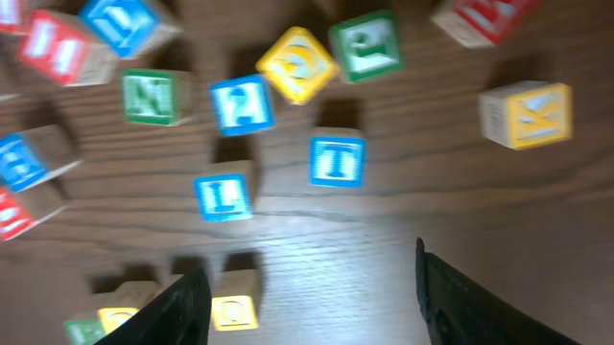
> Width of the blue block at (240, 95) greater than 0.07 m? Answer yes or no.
no
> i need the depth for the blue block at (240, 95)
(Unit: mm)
Somewhere near 172 mm.
